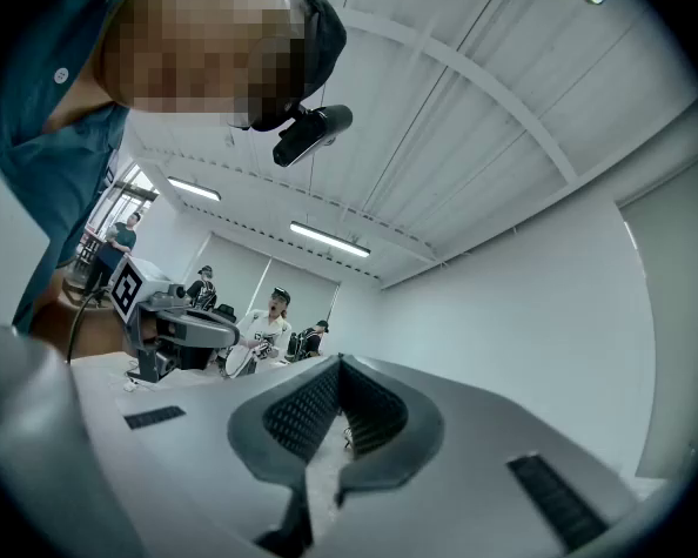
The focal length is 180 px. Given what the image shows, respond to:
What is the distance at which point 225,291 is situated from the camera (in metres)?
3.275

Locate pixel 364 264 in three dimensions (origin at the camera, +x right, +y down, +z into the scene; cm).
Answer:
(31.5, -27.9, 348.7)

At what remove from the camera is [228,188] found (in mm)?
2204

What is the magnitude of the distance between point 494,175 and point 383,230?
133.8 cm

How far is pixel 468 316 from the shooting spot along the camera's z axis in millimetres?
1629

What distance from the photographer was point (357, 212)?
81.49 inches

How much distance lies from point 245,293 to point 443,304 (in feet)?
11.789

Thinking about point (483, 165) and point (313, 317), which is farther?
point (313, 317)

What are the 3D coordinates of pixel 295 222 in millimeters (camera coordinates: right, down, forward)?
(-667, -703, 2092)

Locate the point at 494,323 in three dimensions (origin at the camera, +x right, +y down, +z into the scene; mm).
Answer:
(1286, 407, 1310)

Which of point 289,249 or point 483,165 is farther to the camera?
point 289,249

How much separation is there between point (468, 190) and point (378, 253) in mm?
1706

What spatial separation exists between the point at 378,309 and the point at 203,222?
4.453 metres

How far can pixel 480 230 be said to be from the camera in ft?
5.187

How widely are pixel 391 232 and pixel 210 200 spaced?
331.4 centimetres

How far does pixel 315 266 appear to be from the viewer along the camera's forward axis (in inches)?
146.66

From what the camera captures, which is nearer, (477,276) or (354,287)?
(477,276)

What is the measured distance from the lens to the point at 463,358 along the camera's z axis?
1.489 m

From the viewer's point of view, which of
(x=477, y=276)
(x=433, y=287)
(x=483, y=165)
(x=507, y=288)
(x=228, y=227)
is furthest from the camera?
(x=228, y=227)

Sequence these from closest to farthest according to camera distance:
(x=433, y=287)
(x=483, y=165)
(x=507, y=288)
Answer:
(x=483, y=165) < (x=507, y=288) < (x=433, y=287)

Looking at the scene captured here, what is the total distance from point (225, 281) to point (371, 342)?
3.385m

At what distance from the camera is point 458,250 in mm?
1854

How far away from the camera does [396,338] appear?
110.98 inches
